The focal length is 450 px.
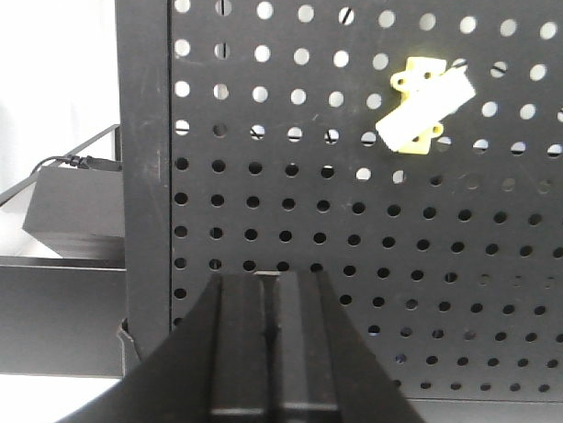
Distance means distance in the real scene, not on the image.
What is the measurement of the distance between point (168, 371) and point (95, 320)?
190mm

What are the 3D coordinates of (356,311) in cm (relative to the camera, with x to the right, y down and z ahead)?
(3.5, 4.6, 21.2)

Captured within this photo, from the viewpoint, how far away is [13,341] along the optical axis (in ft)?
0.801

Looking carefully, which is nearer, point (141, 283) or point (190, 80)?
point (190, 80)

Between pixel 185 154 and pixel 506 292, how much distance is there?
0.156m

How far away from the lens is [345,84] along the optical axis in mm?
174

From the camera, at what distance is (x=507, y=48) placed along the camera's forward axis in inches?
6.82

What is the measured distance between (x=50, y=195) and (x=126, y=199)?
8.4 cm

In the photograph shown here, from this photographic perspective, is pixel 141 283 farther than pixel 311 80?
Yes

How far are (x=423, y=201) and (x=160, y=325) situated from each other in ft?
0.433

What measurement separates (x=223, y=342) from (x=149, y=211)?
0.117 metres

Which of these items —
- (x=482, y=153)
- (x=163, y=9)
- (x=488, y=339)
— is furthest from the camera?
(x=488, y=339)

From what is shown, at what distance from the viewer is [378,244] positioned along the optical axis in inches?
7.88

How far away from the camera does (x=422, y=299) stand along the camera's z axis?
0.692 feet

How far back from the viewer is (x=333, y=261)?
20.3 cm

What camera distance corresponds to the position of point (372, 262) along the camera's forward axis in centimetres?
20.3

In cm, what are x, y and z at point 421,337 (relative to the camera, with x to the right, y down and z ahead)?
(6.5, 5.9, 21.8)

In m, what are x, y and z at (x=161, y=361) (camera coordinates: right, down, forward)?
(-0.020, 0.025, 0.078)

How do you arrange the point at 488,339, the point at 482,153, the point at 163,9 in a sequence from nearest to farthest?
the point at 163,9, the point at 482,153, the point at 488,339

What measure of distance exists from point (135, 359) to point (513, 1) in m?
0.222

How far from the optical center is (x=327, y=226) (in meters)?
0.197

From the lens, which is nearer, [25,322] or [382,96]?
[382,96]

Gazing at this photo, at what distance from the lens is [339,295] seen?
20.9 cm
